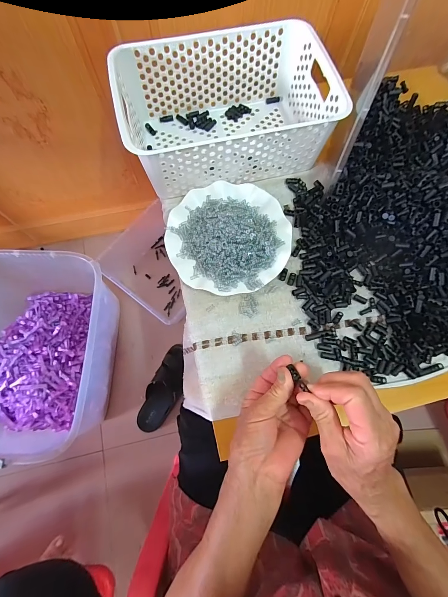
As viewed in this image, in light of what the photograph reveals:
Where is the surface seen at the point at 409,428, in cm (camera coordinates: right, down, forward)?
(54.1, 38.1, 81.6)

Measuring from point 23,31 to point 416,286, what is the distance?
0.709 m

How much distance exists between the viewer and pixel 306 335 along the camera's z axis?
15.54 inches

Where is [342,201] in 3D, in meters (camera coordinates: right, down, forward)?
(0.173, -0.142, 0.408)

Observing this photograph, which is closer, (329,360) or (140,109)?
(329,360)

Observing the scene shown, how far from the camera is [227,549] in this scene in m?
0.272

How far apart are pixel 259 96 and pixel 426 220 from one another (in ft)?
1.188

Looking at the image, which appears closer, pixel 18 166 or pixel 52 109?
pixel 52 109

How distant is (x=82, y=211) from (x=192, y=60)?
1.962ft

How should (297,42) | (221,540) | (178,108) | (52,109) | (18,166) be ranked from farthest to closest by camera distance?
(18,166) > (52,109) > (178,108) > (297,42) > (221,540)

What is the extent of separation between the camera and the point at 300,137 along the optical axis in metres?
0.389

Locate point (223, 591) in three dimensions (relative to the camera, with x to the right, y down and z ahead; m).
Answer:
(0.000, 0.281, 0.268)

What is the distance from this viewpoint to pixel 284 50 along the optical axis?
1.488ft

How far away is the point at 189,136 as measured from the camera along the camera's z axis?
494 mm

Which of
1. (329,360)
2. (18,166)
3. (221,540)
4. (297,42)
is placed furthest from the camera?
(18,166)

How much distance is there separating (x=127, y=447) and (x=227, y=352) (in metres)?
0.606

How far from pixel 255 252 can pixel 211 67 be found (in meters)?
0.321

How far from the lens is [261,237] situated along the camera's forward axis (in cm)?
40.3

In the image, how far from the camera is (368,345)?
0.388 m

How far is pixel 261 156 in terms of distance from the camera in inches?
16.21

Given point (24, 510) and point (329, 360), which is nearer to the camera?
point (329, 360)

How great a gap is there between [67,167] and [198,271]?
0.549 m

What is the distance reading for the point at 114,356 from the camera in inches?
33.24
